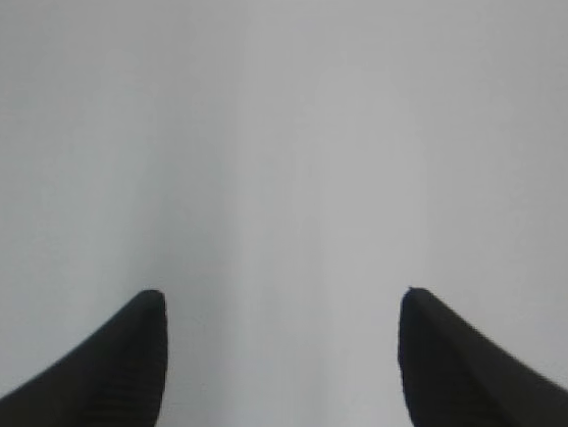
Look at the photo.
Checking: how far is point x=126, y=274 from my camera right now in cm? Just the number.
34.2
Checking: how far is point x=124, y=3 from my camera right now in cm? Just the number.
42.4
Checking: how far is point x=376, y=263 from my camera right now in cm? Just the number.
34.2
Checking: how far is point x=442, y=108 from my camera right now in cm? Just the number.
38.3
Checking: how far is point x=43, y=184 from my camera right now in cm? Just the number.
36.6
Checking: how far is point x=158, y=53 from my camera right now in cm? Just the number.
40.5
